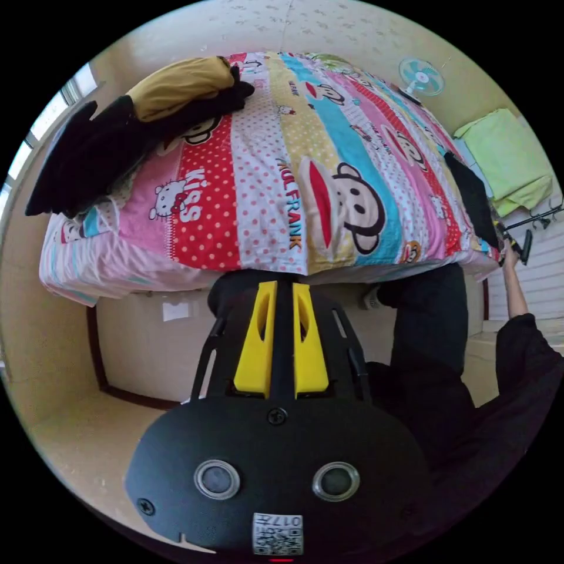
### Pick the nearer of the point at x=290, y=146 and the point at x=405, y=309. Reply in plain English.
Checking the point at x=290, y=146 against the point at x=405, y=309, the one with less depth is the point at x=290, y=146.

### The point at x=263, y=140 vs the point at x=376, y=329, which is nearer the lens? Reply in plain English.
When the point at x=263, y=140 and the point at x=376, y=329 are compared by distance to the camera, the closer is the point at x=263, y=140.

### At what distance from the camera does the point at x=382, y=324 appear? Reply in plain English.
Along the camera's viewing axis, the point at x=382, y=324 is 93.5cm out.

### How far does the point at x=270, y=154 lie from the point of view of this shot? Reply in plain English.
Along the camera's viewing axis, the point at x=270, y=154 is 25.1cm out.

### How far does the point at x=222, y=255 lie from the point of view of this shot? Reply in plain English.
The camera is separated from the point at x=222, y=255 by 23.9cm.

